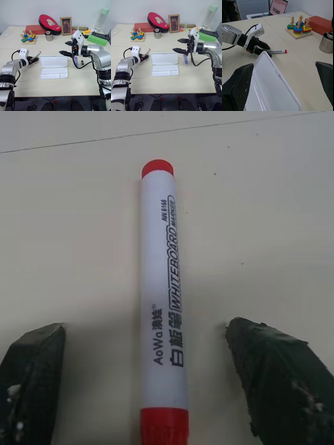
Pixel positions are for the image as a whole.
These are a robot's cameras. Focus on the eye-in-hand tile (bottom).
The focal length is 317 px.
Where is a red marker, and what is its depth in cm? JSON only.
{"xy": [163, 289], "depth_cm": 10.2}
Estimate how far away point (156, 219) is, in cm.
11.5
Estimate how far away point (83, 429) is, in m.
0.093
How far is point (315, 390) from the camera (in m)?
0.063
